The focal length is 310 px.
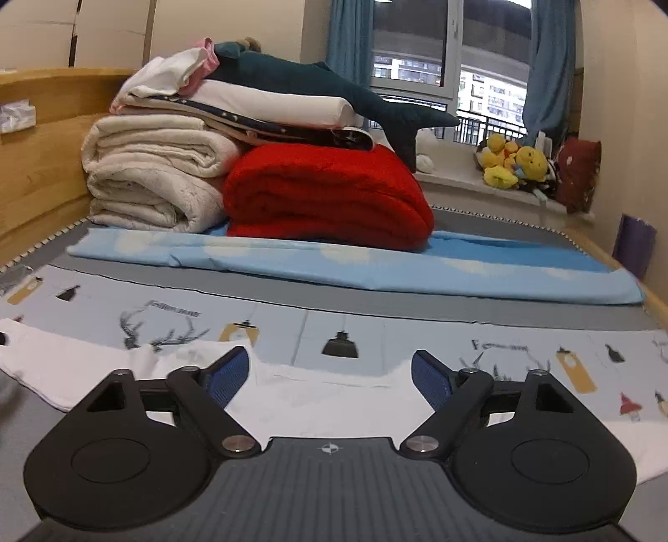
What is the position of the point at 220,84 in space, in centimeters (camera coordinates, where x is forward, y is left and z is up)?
(79.7, 34.7, 61.8)

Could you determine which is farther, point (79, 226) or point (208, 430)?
point (79, 226)

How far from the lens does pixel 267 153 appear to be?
775mm

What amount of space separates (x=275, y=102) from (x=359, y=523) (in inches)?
36.45

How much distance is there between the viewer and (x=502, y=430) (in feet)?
0.184

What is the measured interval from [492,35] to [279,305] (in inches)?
89.44

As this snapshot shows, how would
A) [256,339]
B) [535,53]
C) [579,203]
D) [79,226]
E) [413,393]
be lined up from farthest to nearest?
1. [535,53]
2. [579,203]
3. [79,226]
4. [256,339]
5. [413,393]

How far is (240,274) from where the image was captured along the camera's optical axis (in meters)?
0.674

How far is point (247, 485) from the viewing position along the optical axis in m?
0.045

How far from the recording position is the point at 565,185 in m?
1.120

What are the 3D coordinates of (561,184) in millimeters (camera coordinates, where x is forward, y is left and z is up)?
(1147, -1102, 459)

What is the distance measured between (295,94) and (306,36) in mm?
566

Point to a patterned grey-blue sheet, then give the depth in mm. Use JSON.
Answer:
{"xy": [375, 333], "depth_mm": 525}

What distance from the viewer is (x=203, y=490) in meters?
0.042

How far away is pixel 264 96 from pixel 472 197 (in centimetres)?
90.9

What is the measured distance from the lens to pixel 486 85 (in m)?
1.643

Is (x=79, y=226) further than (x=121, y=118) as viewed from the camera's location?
Yes

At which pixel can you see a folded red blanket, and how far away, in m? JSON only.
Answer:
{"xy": [329, 195], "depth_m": 0.755}

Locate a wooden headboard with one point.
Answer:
(37,146)

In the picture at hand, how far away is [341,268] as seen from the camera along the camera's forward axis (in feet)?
2.280

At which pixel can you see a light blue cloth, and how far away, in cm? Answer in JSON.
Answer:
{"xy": [375, 267], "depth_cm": 70.7}
